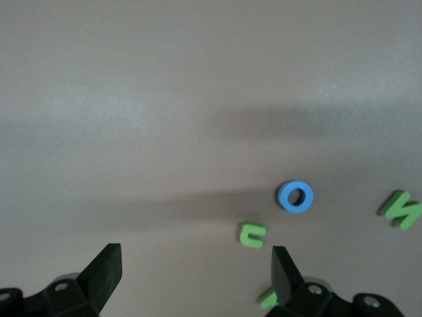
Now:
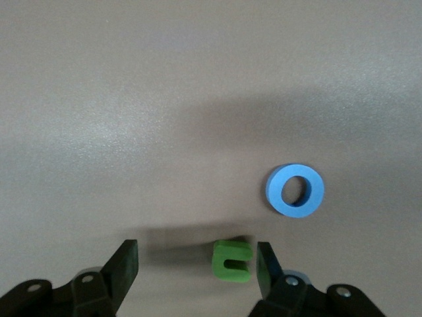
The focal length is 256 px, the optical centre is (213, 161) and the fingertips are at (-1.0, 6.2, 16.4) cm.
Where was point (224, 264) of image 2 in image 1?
[248, 236]
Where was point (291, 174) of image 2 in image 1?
[295, 187]
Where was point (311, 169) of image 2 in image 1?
[307, 185]
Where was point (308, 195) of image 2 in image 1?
[303, 200]
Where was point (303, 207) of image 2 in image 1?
[300, 207]
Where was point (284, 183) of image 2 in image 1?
[290, 191]
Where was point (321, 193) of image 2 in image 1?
[311, 199]
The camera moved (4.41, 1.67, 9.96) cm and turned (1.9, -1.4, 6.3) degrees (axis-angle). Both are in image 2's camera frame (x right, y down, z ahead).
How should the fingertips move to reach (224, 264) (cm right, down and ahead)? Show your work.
In image 1: (248, 236)
Lens distortion: small
With the camera's turn undone = (248, 236) rotated by (-1.9, 1.4, -6.3) degrees = (263, 241)
Parallax in x = 263 − 224 = 39 px
Pixels from centre = 263 − 213 = 50 px
Depth = (focal length × move right − pixels from centre × move ahead) ÷ parallax = (256 × 4.41 − 50 × 9.96) ÷ 39 = (1128.96 − 498) ÷ 39 = 630.96 ÷ 39 = 16.2 cm
Right of the camera = (x − centre x) × depth ÷ focal length = (224 − 213) × 16.2 ÷ 256 = 0.7 cm
Down from the camera = (y − centre y) × depth ÷ focal length = (264 − 161) × 16.2 ÷ 256 = 6.5 cm
From the fingertips = (right, down, depth) − fingertips = (0.7, 6.5, 16.2) − (-1.0, 6.2, 16.4) = (1.7, 0.3, -0.2) cm
Would closing now pinch that exact spot? yes
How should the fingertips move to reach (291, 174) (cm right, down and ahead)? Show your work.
In image 1: (295, 187)
Lens distortion: small
With the camera's turn undone = (295, 187) rotated by (-1.9, 1.4, -6.3) degrees = (305, 186)
Parallax in x = 305 − 291 = 14 px
Pixels from centre = 305 − 213 = 92 px
Depth = (focal length × move right − pixels from centre × move ahead) ÷ parallax = (256 × 4.41 − 92 × 9.96) ÷ 14 = (1128.96 − 916.32) ÷ 14 = 212.64 ÷ 14 = 15.2 cm
Right of the camera = (x − centre x) × depth ÷ focal length = (291 − 213) × 15.2 ÷ 256 = 4.6 cm
Down from the camera = (y − centre y) × depth ÷ focal length = (174 − 161) × 15.2 ÷ 256 = 0.8 cm
From the fingertips = (right, down, depth) − fingertips = (4.6, 0.8, 15.2) − (-1.0, 6.2, 16.4) = (5.6, -5.4, -1.2) cm
Would closing now pinch that exact spot? no
